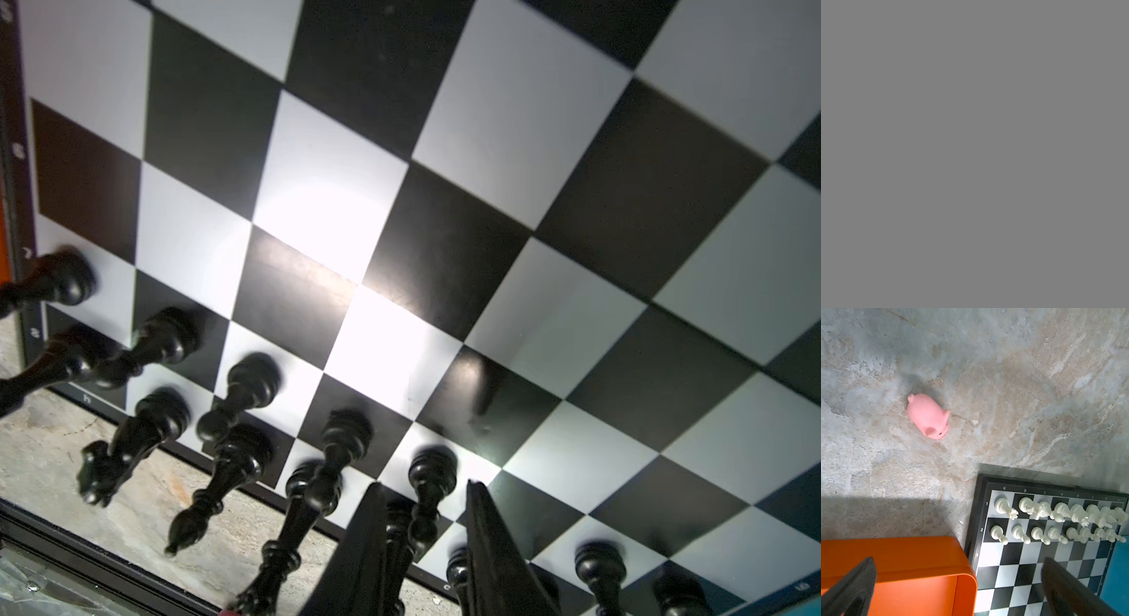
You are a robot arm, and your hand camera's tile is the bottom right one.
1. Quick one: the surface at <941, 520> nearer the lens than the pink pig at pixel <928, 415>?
nope
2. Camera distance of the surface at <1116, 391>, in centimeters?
The depth is 29.2 cm.
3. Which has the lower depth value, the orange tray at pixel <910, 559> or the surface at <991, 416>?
The orange tray at pixel <910, 559> is closest.
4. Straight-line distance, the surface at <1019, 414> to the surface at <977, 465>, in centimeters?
roughly 8.1 cm
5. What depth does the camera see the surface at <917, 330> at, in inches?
6.7 in.
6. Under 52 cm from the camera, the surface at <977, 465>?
yep
